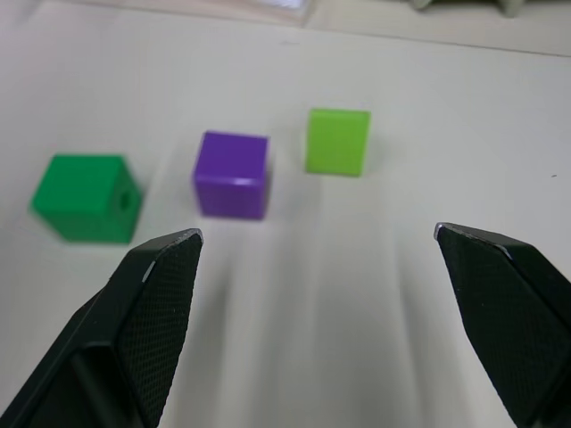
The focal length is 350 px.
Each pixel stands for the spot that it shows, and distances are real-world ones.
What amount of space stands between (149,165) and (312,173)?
0.086 meters

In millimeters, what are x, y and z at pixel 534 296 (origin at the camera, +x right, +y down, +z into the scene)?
(46, 16, 63)

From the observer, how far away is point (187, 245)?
93 mm

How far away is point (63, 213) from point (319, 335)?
0.111 metres

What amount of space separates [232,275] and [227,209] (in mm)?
30

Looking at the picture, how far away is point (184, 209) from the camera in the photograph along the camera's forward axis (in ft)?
0.558

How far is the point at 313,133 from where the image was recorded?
0.555 ft

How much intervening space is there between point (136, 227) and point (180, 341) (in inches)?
3.54

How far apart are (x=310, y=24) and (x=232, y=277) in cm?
22.4

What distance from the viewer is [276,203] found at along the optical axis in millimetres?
177

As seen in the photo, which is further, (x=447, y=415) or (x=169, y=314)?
(x=447, y=415)

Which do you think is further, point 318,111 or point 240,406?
point 318,111

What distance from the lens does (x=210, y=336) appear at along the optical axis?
136 mm

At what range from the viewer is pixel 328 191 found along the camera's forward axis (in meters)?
0.184

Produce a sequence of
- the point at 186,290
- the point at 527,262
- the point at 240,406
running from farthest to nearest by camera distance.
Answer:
the point at 240,406 → the point at 186,290 → the point at 527,262

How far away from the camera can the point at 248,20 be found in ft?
0.908

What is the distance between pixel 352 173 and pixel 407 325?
3.20 inches

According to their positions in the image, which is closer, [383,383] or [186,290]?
[186,290]

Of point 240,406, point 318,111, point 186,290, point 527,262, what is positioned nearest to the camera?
point 527,262

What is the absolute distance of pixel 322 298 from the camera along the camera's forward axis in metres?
0.149

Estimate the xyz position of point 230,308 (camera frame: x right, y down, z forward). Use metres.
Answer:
(-0.022, 0.040, 0.144)

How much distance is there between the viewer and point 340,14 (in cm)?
29.2

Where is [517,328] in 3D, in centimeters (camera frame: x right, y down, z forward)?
(4.6, 2.3, 6.8)
